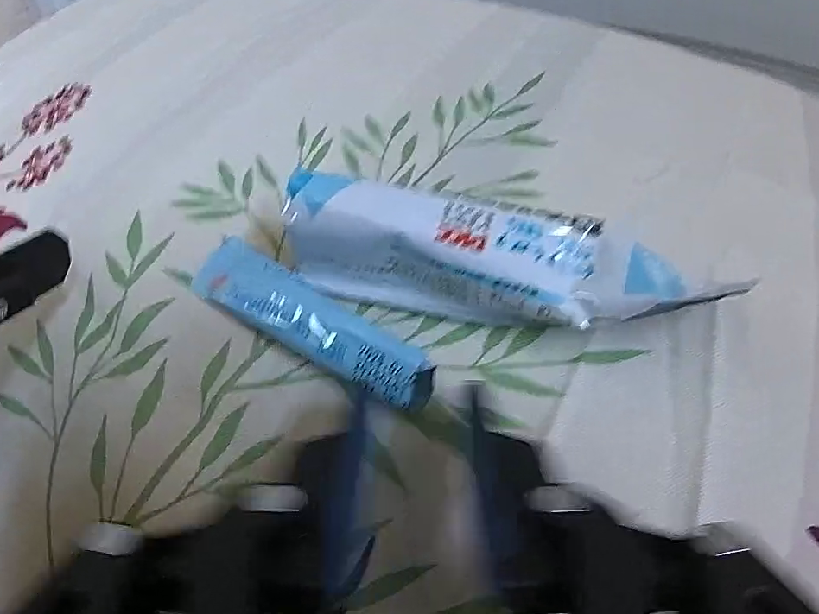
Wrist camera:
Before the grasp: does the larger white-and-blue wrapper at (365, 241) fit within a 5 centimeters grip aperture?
Yes.
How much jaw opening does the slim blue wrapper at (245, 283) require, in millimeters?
18 millimeters.
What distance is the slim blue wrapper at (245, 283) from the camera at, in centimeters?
15.2 centimeters.
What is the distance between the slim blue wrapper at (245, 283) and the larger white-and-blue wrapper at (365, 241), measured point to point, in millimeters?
40 millimeters.
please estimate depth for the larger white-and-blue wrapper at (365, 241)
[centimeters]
14.2 centimeters.
